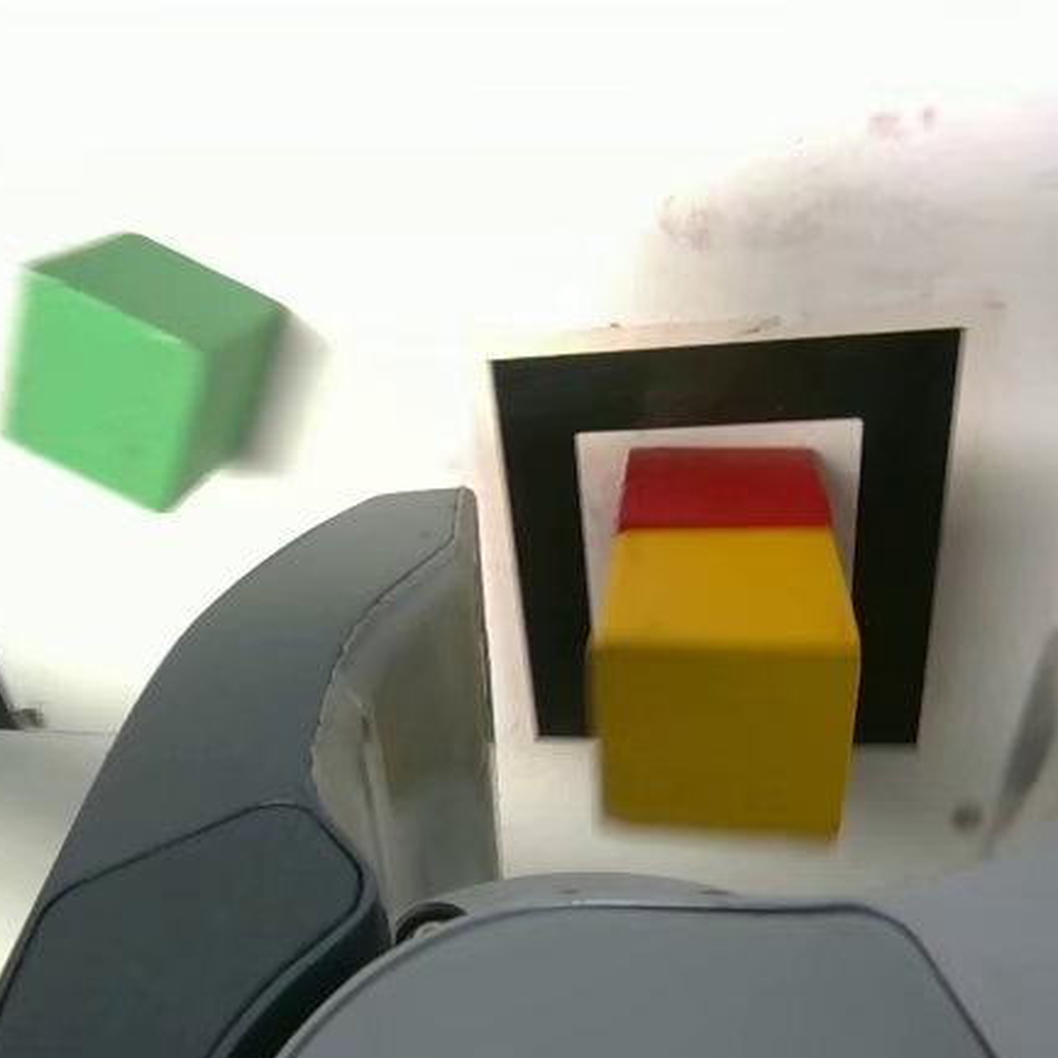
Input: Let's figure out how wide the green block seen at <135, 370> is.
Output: Close to 2.5 inches.
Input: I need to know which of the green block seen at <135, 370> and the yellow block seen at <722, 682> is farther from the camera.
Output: The green block is farther.
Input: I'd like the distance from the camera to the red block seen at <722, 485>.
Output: Somewhere near 7.7 inches.
